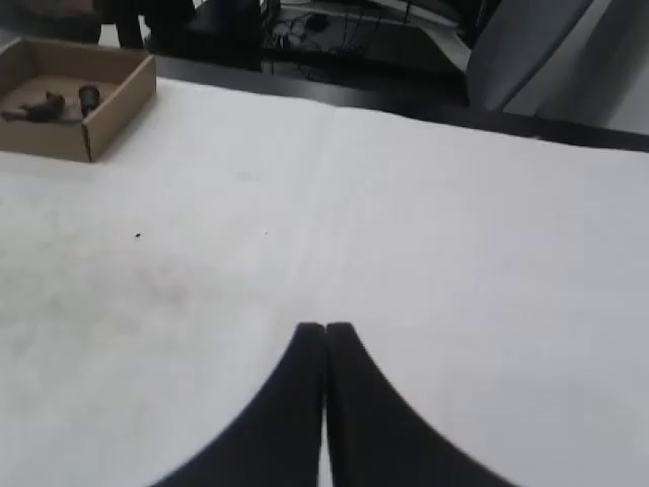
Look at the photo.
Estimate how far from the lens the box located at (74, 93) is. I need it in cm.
53.5 centimetres.
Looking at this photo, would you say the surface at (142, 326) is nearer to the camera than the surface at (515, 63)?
Yes.
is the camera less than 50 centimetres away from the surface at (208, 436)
Yes.
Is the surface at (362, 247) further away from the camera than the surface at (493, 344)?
Yes.
